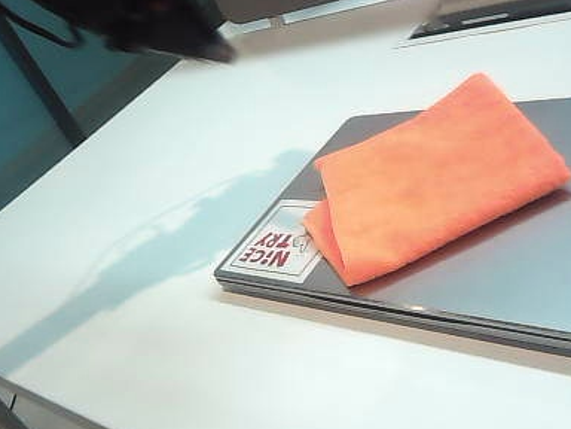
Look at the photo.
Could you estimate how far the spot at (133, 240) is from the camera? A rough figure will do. The depth is 0.71 meters.
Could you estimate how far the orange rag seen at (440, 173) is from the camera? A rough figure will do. The depth is 0.50 meters.
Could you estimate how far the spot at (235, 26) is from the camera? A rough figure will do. The depth is 1.23 meters.
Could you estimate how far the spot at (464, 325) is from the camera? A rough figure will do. The depth is 0.40 meters.
